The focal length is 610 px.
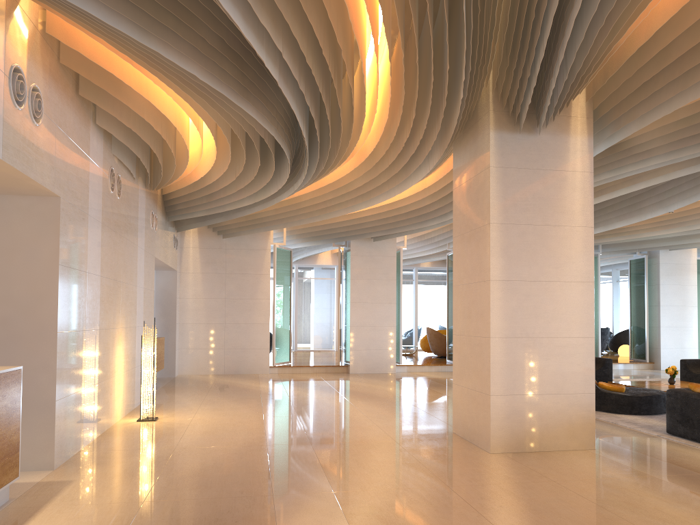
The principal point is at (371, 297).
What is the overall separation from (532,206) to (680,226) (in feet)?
29.1

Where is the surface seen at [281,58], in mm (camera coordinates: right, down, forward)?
(-802, -2137, 5418)

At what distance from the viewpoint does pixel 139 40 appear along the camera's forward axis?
4.52m

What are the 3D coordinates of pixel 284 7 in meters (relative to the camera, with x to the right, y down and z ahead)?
(-0.64, -2.14, 4.47)

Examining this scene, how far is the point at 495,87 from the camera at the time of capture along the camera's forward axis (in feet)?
22.0

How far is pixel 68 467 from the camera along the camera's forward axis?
5825 millimetres

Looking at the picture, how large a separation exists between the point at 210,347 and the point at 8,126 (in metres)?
11.4

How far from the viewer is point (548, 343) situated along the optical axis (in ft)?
22.0

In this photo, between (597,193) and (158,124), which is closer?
(158,124)

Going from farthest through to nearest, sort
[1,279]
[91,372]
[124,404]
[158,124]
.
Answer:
[124,404] > [158,124] > [91,372] > [1,279]

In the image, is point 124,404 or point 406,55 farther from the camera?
point 124,404

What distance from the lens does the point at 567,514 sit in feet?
14.8

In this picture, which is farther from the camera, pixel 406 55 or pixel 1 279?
pixel 406 55

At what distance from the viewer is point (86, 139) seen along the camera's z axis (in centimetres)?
669

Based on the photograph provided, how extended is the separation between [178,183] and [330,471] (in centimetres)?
781

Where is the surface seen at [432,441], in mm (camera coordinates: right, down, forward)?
(728, 1706, 7195)

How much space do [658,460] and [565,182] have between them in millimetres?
3126

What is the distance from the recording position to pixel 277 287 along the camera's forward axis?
1612cm

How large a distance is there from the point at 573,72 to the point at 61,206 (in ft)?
16.5

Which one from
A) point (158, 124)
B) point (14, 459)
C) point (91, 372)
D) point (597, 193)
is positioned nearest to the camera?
point (14, 459)

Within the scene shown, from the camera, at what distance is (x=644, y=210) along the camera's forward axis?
12125 millimetres

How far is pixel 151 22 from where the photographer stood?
14.9 ft

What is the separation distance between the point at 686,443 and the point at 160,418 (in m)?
6.90
